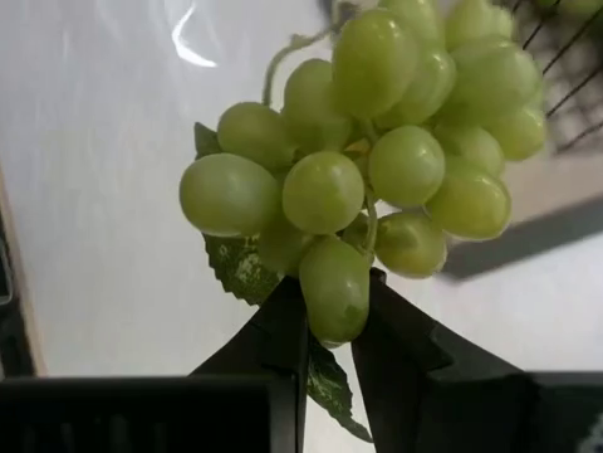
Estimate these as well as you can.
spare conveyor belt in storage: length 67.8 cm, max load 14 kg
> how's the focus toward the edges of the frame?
Soft and a bit blurry.
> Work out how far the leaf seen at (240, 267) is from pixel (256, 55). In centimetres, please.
Roughly 22.1 centimetres.
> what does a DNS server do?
It translates domain names into IP addresses.
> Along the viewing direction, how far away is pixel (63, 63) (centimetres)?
Roughly 29.5 centimetres.
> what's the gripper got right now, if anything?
It's at a bunch of green grapes, with the lowest grape between its jaws.
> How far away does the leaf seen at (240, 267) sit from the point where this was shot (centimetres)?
Roughly 12.4 centimetres.
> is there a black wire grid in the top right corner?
Yes, part of a black wire grid shows in the top right corner.
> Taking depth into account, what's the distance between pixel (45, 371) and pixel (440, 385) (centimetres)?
Roughly 28.6 centimetres.
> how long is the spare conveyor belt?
The spare conveyor belt is 67.8 cm long.
